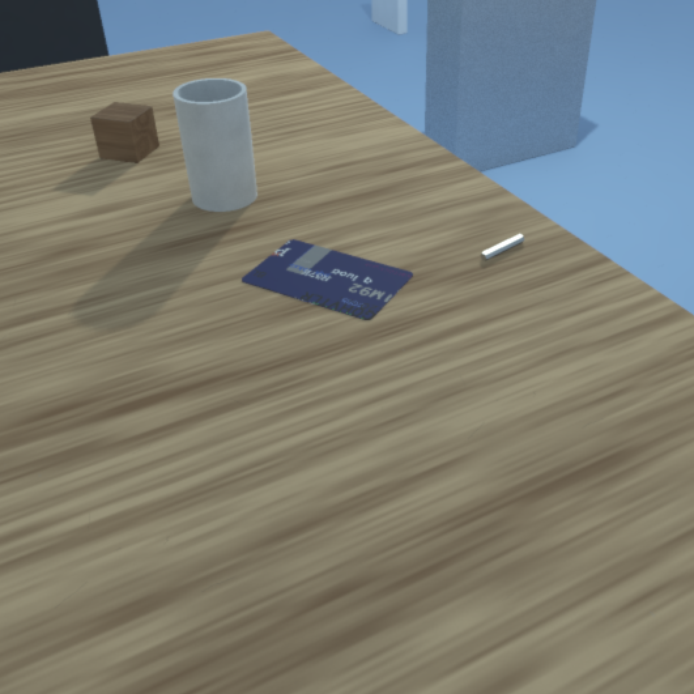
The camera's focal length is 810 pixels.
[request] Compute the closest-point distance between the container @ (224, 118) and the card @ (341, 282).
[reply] 0.057 meters
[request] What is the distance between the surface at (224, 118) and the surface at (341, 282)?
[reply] 0.132 meters
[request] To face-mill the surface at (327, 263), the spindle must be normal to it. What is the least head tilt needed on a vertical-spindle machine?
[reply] 0 degrees
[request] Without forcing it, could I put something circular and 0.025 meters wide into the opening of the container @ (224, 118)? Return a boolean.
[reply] true
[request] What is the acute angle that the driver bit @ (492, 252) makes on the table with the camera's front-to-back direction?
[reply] 53 degrees
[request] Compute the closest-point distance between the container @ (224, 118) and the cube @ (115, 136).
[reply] 0.067 meters
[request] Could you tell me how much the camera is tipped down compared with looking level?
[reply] 37 degrees
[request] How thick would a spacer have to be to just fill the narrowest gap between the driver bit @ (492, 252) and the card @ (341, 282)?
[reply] 0.044 meters
